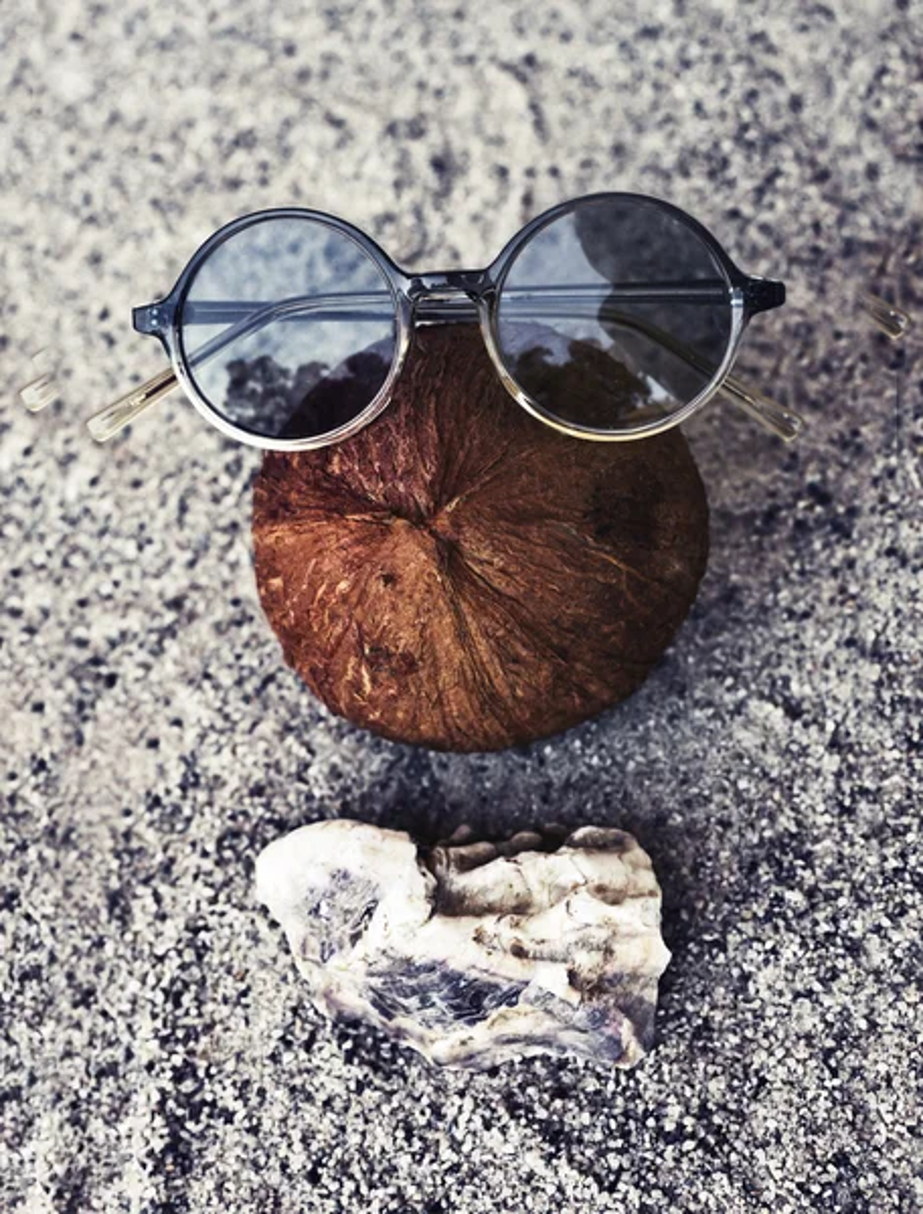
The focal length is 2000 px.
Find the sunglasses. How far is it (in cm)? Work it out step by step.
Pixel: (537, 316)
Endpoints: (136, 328), (780, 304)
Apparent span = √((780 - 136)² + (328 - 304)²) = 644 px
Physical span ≈ 14.2 cm
Distance = focal length · physical span / apparent span = 2000 · 14.2 / 644 = 44.1 cm
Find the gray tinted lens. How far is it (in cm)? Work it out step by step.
Pixel: (614, 314)
Endpoints: (509, 369), (717, 262)
Apparent span = √((717 - 509)² + (369 - 262)²) = 234 px
Physical span ≈ 5.2 cm
Distance = focal length · physical span / apparent span = 2000 · 5.2 / 234 = 44.4 cm
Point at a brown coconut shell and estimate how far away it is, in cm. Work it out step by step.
Pixel: (476, 561)
Endpoints: (258, 561), (703, 561)
Apparent span = 703 - 258 = 445 px
Physical span ≈ 9.5 cm
Distance = focal length · physical span / apparent span = 2000 · 9.5 / 445 = 42.7 cm
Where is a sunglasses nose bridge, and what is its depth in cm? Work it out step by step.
Pixel: (450, 294)
Endpoints: (409, 298), (490, 290)
Apparent span = √((490 - 409)² + (298 - 290)²) = 81 px
Physical span ≈ 1.8 cm
Distance = focal length · physical span / apparent span = 2000 · 1.8 / 81 = 44.4 cm
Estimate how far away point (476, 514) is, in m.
0.412
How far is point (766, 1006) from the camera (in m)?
0.473
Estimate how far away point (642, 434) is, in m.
0.427
